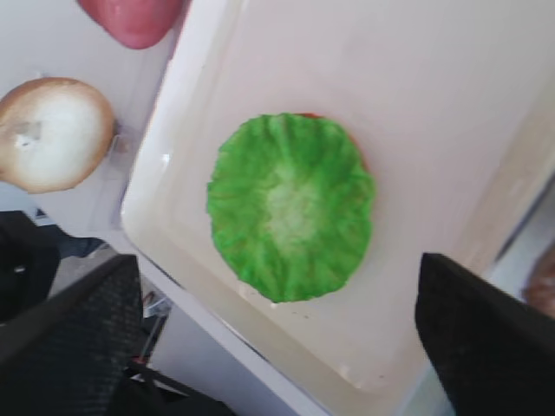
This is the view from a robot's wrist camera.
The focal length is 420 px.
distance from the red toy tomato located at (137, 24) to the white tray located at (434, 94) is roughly 204 mm
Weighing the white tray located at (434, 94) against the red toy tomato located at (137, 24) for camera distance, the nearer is the white tray.
